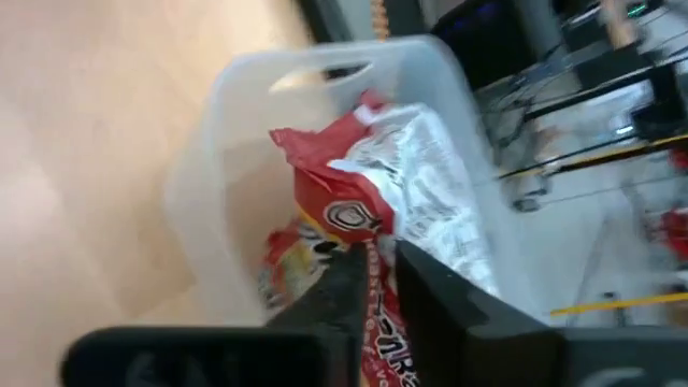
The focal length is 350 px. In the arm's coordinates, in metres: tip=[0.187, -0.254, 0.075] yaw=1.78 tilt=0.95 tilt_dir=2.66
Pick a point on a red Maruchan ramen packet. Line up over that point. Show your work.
Red Maruchan ramen packet: pixel (345, 211)
Where the gripper would land: (254, 272)
Offset right in the picture ≈ -0.017 m, after correcting for the viewing angle (in raw pixels, the point is right of the landing spot)
Offset up in the picture ≈ 0.010 m
Picture right, in the arm's axes = (cos(yaw), sin(yaw)) = (cos(1.78), sin(1.78)) = (-0.208, 0.978)
Picture up, in the arm's axes = (-sin(yaw), cos(yaw)) = (-0.978, -0.208)
Move = offset right × picture right + offset up × picture up = -0.017 × (-0.208, 0.978) + 0.010 × (-0.978, -0.208) = (-0.006, -0.019) m
New position = tip + move = (0.187, -0.254) + (-0.006, -0.019) = (0.181, -0.273) m
Distance to move = √((-0.006)² + (-0.019)²) = 0.01992 m
Lined up already (within 0.02 m)? 0.01992 < 0.02, so yes
